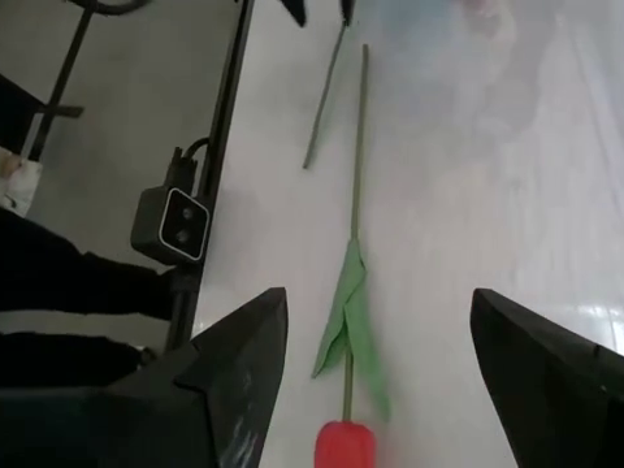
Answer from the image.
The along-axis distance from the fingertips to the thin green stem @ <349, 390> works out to 11 centimeters.
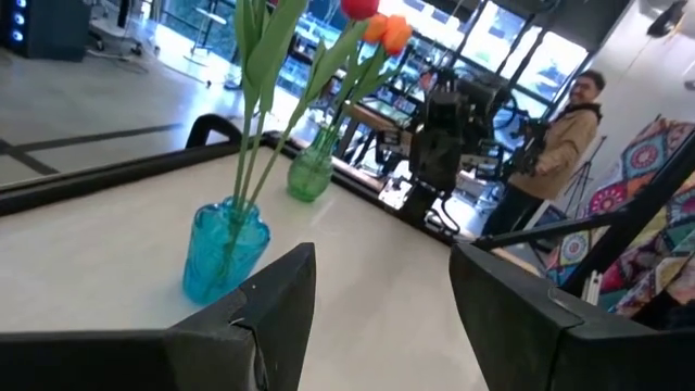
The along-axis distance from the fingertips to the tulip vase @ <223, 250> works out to 17 centimeters.
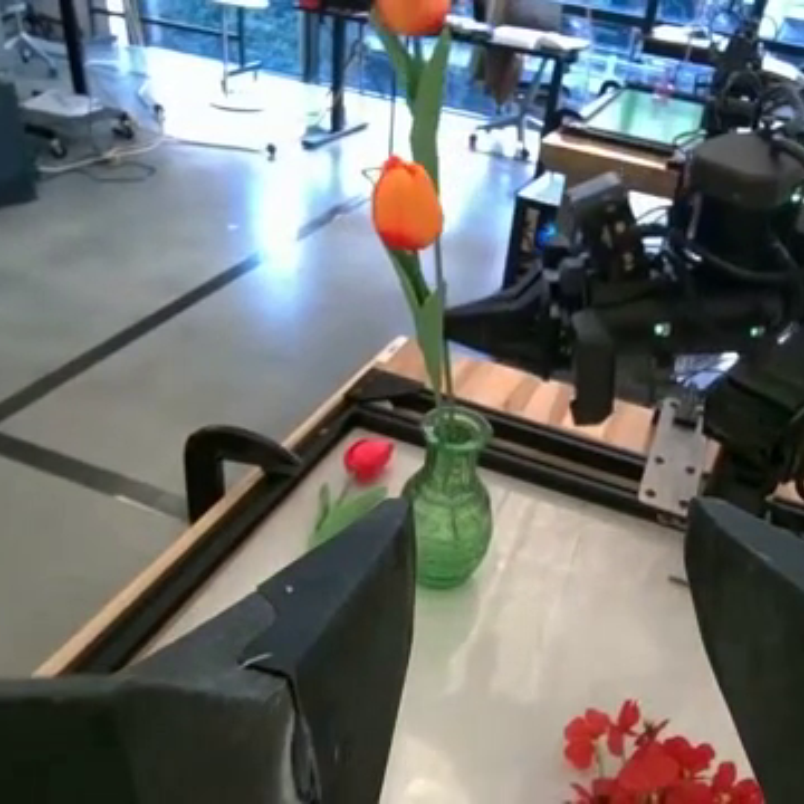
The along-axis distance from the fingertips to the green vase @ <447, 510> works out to 36 centimeters.
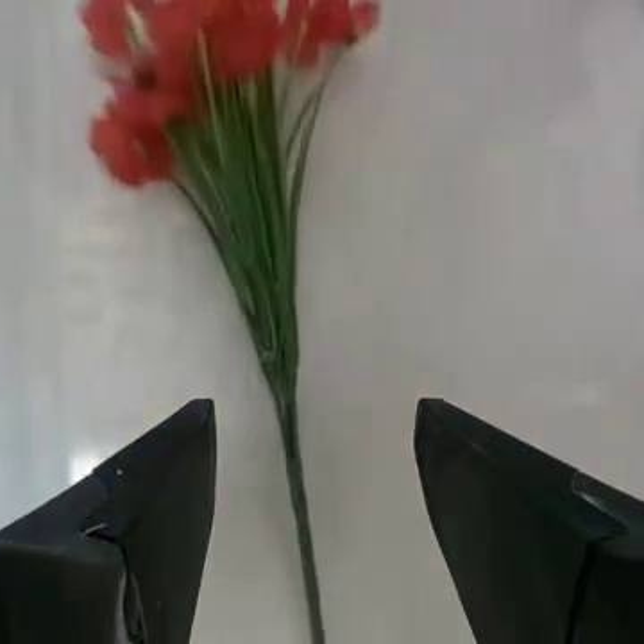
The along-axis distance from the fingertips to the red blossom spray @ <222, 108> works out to 15 centimeters.
